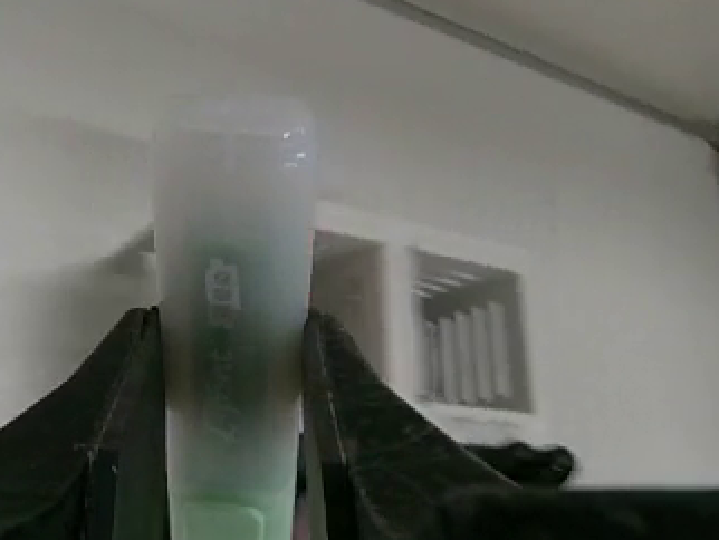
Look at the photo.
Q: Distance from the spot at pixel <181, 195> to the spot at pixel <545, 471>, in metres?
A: 0.319 m
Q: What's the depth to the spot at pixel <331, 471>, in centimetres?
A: 8.5 cm
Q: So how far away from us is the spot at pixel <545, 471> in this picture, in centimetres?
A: 40.3 cm
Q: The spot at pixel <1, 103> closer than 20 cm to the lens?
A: no
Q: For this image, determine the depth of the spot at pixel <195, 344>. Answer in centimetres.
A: 13.5 cm
